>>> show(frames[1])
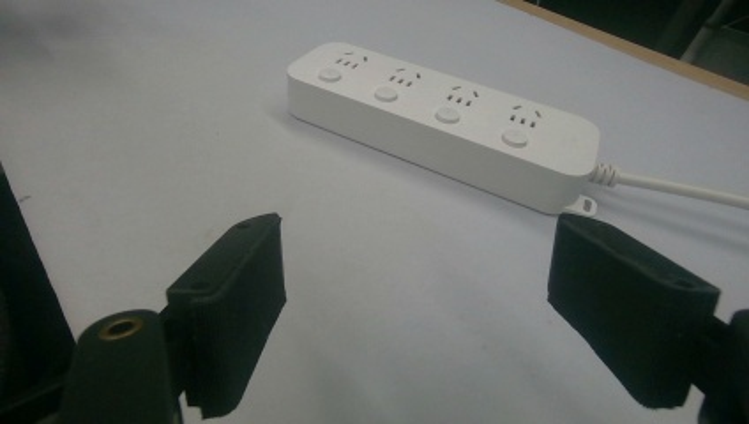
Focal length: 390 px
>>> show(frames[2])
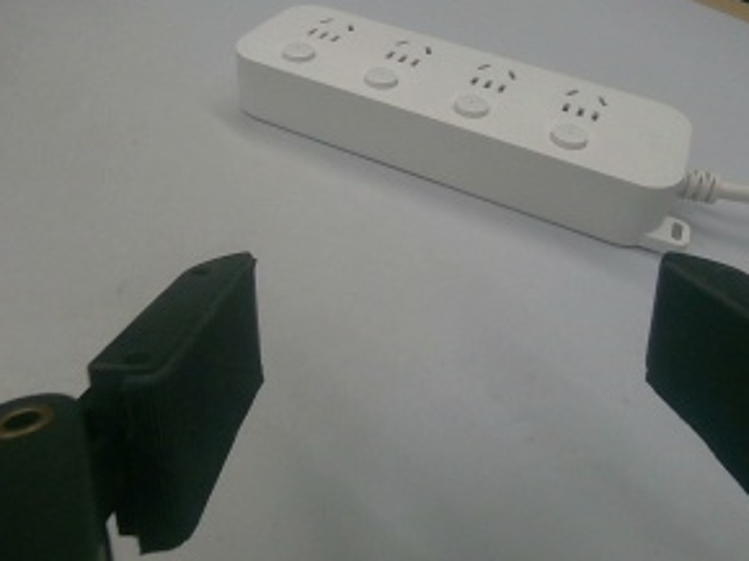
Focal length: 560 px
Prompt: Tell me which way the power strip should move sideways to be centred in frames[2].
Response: Left

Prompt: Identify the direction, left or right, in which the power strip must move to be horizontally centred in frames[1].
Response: Left

